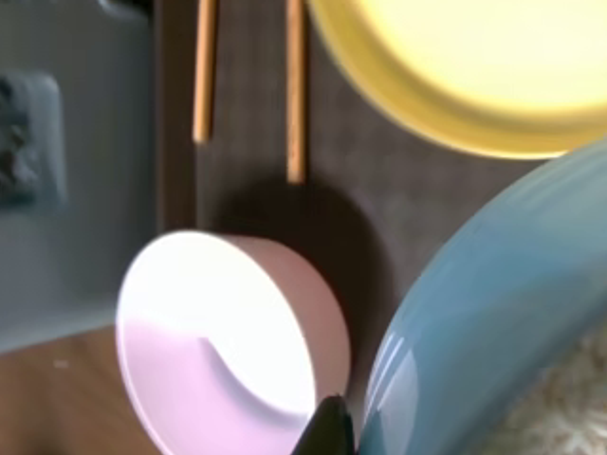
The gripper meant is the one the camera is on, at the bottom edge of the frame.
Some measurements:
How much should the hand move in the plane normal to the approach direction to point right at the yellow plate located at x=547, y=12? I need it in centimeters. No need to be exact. Move 7 cm right and 5 cm up.
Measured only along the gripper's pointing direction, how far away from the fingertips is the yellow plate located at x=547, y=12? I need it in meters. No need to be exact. 0.16 m in the pointing direction.
